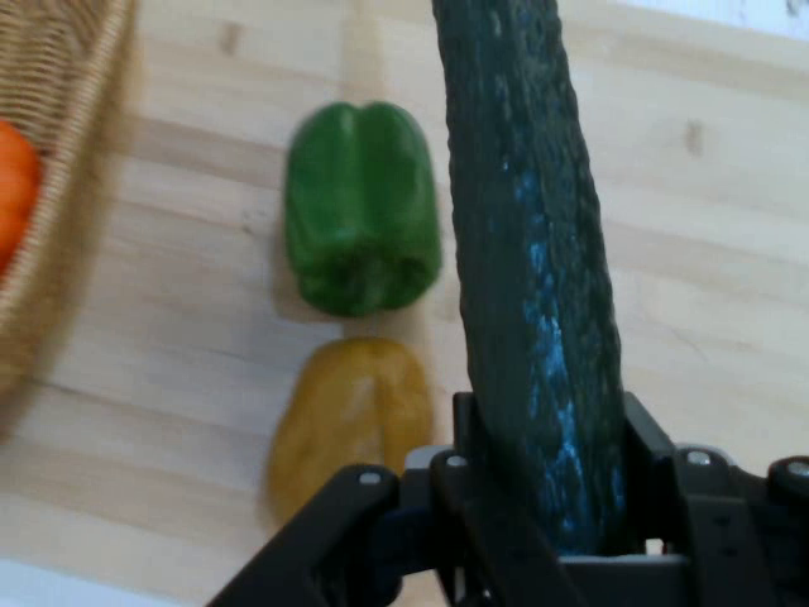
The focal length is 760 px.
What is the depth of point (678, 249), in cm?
36.6
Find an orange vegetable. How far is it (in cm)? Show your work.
Pixel: (360, 407)
Edges: (273, 446), (427, 382)
Size in the image = sqrt((427 - 273)^2 + (446 - 382)^2) = 167 px
True size ≈ 6.3 cm
Depth = focal length * true size / size in the image = 760 * 6.3 / 167 = 28.7 cm
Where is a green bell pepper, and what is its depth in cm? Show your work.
Pixel: (363, 239)
Edges: (352, 106), (369, 313)
Size in the image = sqrt((369 - 352)^2 + (313 - 106)^2) = 208 px
True size ≈ 8.8 cm
Depth = focal length * true size / size in the image = 760 * 8.8 / 208 = 32.2 cm
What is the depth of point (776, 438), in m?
0.332
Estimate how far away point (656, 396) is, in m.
0.337
